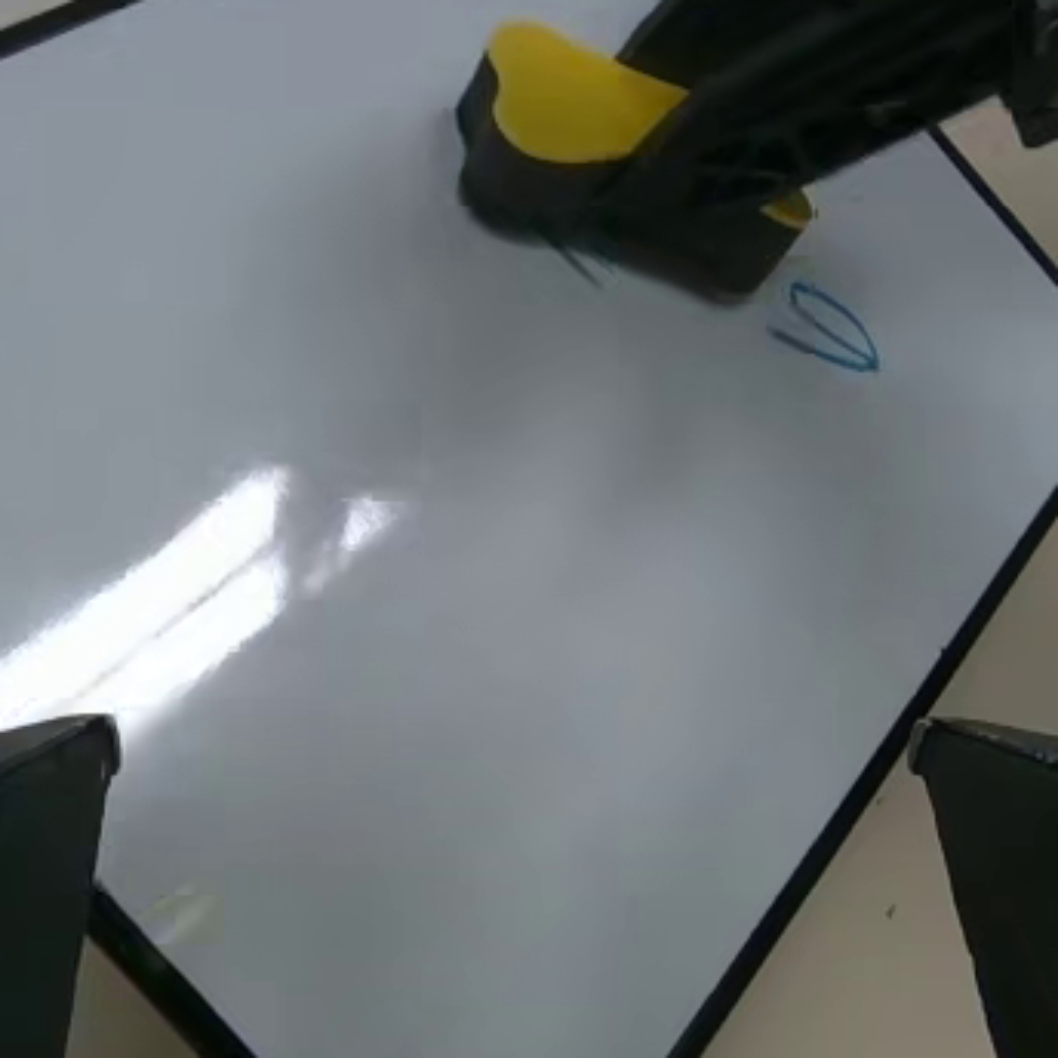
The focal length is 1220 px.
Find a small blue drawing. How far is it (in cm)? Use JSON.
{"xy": [831, 333], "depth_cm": 25.1}
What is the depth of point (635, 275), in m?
0.229
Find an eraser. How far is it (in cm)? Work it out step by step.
Location: (561, 103)
Opposite edges: (460, 104), (788, 246)
Span in pixels = √((788 - 460)² + (246 - 104)²) = 357 px
Physical span ≈ 6.6 cm
Depth = focal length × physical span / span in pixels = 1220 × 6.6 / 357 = 22.6 cm
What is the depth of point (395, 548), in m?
0.191
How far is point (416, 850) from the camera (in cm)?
17.8
